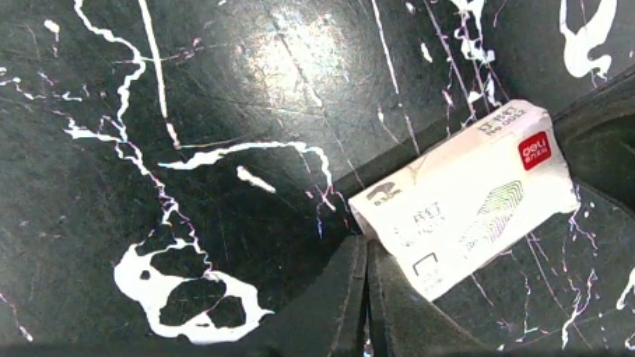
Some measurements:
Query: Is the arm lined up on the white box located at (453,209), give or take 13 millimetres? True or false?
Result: False
